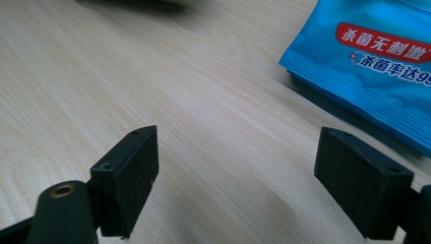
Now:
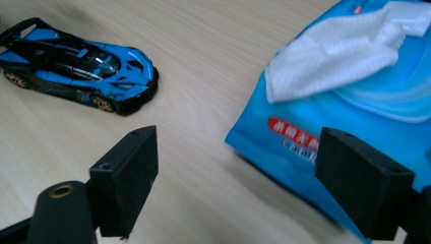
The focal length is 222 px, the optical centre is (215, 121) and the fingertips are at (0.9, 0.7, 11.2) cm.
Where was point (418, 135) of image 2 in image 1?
out of view
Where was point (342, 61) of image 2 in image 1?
out of view
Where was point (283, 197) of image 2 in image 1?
[336, 122]
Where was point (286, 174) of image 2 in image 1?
[352, 93]
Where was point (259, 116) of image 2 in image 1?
[325, 25]
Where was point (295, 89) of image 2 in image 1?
out of view
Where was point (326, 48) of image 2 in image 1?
out of view
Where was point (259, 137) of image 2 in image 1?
[322, 54]
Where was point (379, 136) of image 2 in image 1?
out of view
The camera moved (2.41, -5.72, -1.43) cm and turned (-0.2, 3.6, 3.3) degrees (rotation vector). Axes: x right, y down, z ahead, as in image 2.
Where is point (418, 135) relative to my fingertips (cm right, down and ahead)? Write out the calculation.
In image 1: out of view, so can't triangulate
Depth ≈ 12.4 cm
Right of the camera ≈ 11.5 cm
Down from the camera ≈ 0.8 cm
From the fingertips = (right, down, depth) - fingertips = (11.5, 0.8, 12.4) - (0.9, 0.7, 11.2) = (10.6, 0.1, 1.2) cm
Is that point where the fingertips would close? no
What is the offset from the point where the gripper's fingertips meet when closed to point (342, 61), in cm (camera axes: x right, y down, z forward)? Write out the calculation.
In image 1: out of view, so can't triangulate
Depth ≈ 14.2 cm
Right of the camera = (x - centre x) · depth / focal length = (342 - 215) · 14.2 / 222 = 8.1 cm
Down from the camera = (y - centre y) · depth / focal length = (61 - 121) · 14.2 / 222 = -3.8 cm
From the fingertips = (right, down, depth) - fingertips = (8.1, -3.8, 14.2) - (0.9, 0.7, 11.2) = (7.2, -4.5, 3.0) cm
Is that point where the fingertips would close? no
